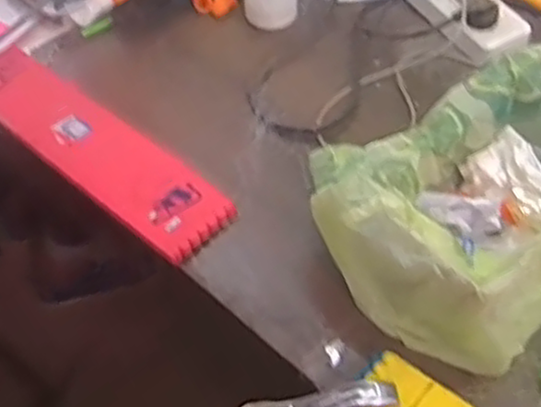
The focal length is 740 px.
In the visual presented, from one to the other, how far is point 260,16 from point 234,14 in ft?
0.147

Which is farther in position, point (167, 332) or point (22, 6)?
point (167, 332)

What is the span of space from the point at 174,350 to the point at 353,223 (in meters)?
0.756

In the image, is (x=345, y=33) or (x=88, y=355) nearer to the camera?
(x=345, y=33)

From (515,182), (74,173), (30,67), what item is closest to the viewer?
(515,182)

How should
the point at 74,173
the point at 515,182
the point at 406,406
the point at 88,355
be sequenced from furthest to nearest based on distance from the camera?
the point at 88,355 > the point at 74,173 > the point at 515,182 > the point at 406,406

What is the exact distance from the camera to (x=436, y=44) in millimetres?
820

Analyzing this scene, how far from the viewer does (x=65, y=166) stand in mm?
710

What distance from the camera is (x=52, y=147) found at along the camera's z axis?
2.371 feet

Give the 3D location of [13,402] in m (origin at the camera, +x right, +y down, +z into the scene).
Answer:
(-0.392, 0.302, 1.164)

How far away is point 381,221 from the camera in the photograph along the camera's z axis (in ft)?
1.826

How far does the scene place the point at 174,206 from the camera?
67.5cm

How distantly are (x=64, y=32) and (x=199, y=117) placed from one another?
0.743 ft

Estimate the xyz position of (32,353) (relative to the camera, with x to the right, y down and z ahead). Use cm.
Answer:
(-37.3, 23.3, 119.0)

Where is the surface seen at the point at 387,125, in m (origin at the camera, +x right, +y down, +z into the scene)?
(0.120, -0.080, 0.750)

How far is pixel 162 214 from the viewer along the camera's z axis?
67.0 cm

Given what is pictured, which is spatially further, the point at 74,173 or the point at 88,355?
the point at 88,355

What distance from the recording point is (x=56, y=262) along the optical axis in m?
1.250

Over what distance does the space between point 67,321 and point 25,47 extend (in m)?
0.556

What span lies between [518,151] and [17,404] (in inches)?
34.42

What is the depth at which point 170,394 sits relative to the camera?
122.6 cm

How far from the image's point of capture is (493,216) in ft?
1.989

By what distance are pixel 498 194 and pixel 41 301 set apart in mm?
847
